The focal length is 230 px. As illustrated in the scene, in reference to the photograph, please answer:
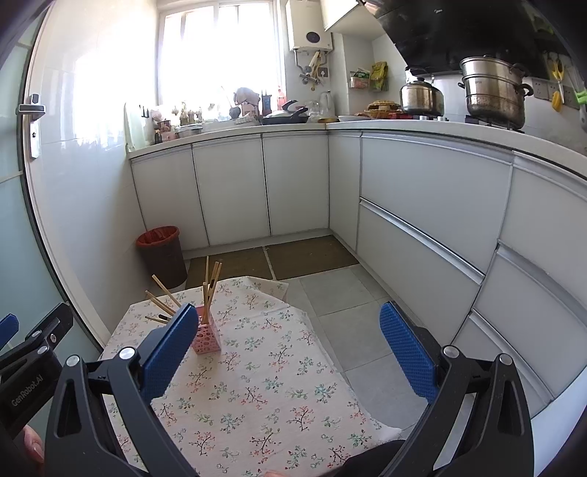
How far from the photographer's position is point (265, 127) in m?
1.140

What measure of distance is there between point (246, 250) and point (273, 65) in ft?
5.129

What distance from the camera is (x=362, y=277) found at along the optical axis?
1.141 m

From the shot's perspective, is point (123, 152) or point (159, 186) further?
point (159, 186)

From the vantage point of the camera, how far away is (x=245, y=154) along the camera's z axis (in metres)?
1.192

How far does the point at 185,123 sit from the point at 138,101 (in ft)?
1.579

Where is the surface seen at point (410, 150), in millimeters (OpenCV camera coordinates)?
(406, -309, 639)

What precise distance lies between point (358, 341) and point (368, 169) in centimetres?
72.6

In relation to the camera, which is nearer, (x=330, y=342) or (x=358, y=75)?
(x=330, y=342)

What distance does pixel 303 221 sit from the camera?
1471 millimetres

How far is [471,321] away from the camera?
467 millimetres

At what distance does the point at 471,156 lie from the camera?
0.404 metres

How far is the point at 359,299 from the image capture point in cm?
100.4

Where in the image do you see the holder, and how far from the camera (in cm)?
(206, 339), 47.2 cm

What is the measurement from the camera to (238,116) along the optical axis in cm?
156.8

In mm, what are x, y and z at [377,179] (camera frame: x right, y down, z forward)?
(370, -268, 880)

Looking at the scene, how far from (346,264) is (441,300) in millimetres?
694

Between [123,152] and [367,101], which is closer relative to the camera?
[123,152]
